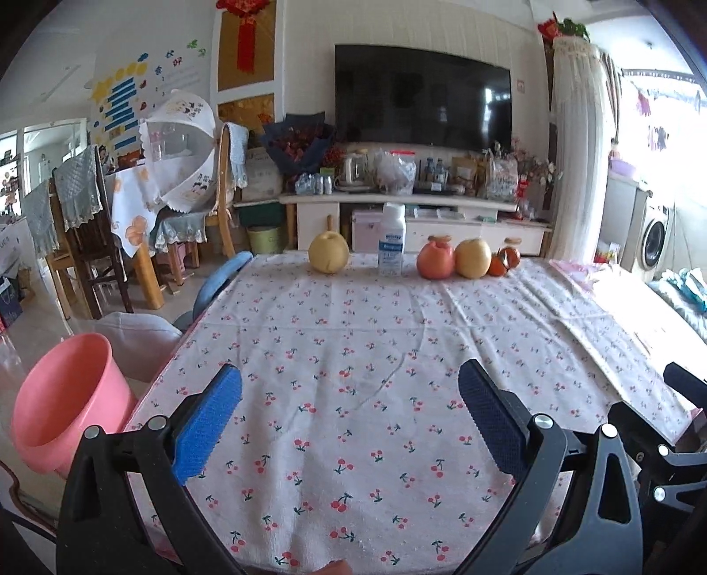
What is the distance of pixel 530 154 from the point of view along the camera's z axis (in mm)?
1502

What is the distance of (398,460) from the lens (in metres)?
0.199

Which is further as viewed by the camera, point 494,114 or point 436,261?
point 494,114

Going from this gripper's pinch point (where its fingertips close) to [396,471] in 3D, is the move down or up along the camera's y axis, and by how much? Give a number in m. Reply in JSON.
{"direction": "down", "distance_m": 0.119}

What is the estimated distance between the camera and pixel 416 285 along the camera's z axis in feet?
1.605

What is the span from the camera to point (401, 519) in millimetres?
148

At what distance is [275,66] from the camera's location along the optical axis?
128.5cm

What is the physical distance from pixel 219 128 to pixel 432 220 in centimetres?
130.7

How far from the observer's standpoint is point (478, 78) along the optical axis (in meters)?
1.260

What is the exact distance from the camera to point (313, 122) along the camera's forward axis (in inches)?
56.35

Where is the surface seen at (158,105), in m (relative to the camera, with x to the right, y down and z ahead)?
(-1.487, -1.425, 1.343)

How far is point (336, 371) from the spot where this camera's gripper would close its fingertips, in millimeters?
182

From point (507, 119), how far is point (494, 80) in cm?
30.5

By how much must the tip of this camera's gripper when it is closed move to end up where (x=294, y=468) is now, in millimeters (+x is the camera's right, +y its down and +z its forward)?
(-47, 118, 60)

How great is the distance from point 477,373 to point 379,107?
1759mm

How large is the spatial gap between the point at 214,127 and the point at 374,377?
145.4 centimetres

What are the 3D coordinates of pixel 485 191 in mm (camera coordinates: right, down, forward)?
(854, -611, 1466)

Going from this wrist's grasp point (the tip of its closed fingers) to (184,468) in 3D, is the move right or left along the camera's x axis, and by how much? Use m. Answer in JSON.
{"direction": "left", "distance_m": 0.047}

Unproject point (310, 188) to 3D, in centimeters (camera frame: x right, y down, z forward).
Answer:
(-21.2, -55.1, 141.0)

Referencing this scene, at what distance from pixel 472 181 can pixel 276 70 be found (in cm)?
149.1

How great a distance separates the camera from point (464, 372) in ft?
0.341

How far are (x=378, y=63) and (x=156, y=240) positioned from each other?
1714mm

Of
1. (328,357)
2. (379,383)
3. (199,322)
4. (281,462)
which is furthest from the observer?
(199,322)

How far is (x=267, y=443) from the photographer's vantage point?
0.695 feet

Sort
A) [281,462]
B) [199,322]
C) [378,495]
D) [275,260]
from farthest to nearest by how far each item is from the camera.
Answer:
[275,260] > [199,322] > [281,462] > [378,495]

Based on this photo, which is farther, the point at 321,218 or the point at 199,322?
the point at 321,218

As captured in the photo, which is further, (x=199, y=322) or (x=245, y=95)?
(x=245, y=95)
